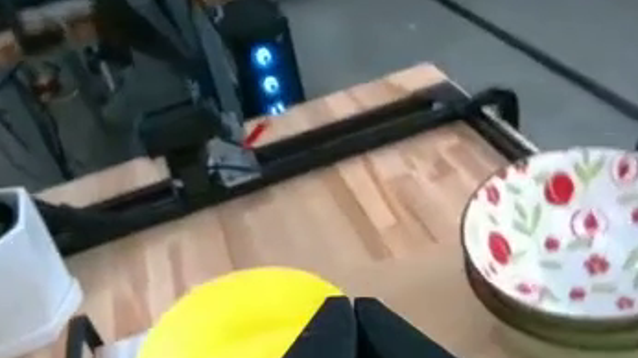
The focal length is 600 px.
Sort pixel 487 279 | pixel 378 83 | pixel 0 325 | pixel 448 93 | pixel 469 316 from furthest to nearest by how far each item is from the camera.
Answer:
pixel 378 83
pixel 448 93
pixel 0 325
pixel 469 316
pixel 487 279

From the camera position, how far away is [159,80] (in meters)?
0.699

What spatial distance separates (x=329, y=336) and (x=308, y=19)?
150.39 inches

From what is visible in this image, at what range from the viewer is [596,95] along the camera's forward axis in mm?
2481

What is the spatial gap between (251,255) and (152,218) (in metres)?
0.163

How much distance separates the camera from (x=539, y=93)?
258.2 cm

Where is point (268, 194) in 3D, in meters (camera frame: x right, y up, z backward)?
(-0.065, -0.021, -0.772)

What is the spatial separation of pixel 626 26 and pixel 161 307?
2892 millimetres

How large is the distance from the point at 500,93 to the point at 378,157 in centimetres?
18.6

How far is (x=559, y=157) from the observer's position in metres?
0.340

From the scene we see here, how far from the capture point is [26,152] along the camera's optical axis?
2.259 meters

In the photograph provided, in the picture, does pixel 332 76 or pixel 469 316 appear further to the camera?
pixel 332 76

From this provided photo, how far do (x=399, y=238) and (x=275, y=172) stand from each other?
8.15 inches

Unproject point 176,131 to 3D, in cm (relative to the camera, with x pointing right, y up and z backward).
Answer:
(-16.9, 5.5, -71.2)

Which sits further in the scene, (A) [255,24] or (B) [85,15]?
(A) [255,24]

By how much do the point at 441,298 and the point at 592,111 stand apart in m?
2.264

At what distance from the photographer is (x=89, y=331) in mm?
393

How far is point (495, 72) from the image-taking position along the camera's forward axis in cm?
278.5

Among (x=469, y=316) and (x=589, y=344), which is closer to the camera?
(x=589, y=344)

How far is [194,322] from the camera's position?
0.336 metres

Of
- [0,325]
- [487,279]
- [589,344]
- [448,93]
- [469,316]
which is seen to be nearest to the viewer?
[589,344]

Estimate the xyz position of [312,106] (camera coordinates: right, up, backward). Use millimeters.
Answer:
(-10, 111, -938)

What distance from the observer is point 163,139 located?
710 millimetres
